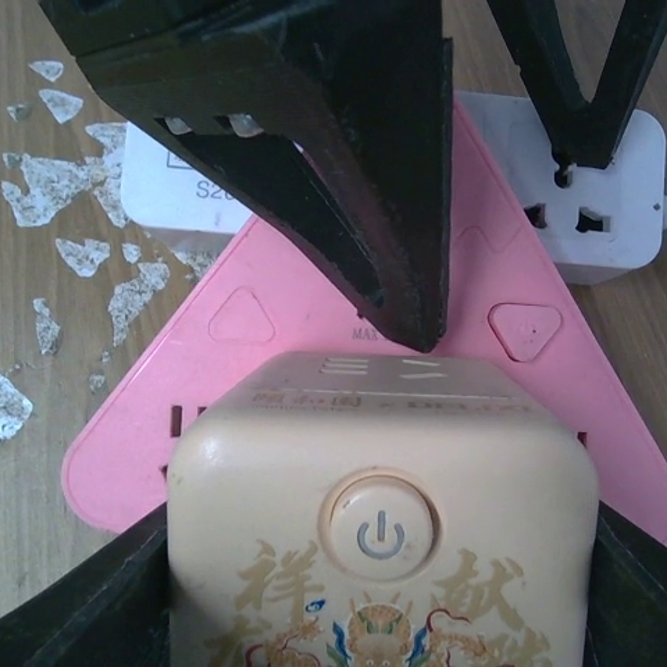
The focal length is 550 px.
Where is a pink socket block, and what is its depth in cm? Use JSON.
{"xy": [263, 305], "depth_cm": 13.0}
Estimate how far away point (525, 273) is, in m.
0.13
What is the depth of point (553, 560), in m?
0.07
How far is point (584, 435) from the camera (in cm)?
13.2
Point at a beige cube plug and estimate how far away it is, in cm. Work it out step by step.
Position in the image: (377, 510)
Edges: (168, 509), (596, 509)
Apparent span = 596 − 168 = 428 px
True span ≈ 5.8 cm
Depth = focal length × true span ÷ apparent span = 550 × 5.8 ÷ 428 = 7.5 cm
